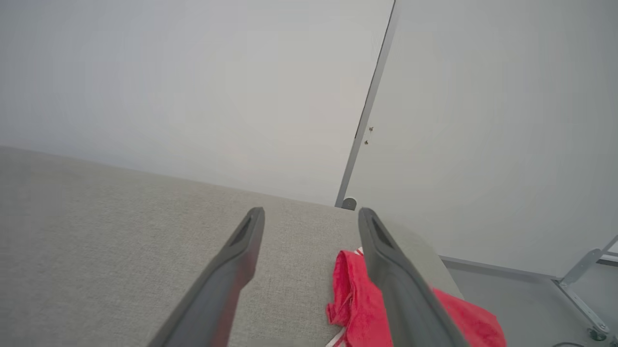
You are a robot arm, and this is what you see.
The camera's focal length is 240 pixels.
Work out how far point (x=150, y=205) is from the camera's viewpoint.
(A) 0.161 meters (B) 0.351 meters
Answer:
(B) 0.351 meters
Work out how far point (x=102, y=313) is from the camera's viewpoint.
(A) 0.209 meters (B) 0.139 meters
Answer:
(A) 0.209 meters
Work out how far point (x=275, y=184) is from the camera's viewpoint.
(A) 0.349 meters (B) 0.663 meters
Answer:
(B) 0.663 meters
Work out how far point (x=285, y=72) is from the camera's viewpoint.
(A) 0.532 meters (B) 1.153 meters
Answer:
(A) 0.532 meters
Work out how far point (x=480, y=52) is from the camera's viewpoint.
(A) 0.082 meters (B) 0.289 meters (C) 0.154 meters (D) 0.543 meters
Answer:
(D) 0.543 meters
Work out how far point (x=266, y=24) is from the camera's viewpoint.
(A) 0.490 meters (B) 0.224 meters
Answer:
(A) 0.490 meters
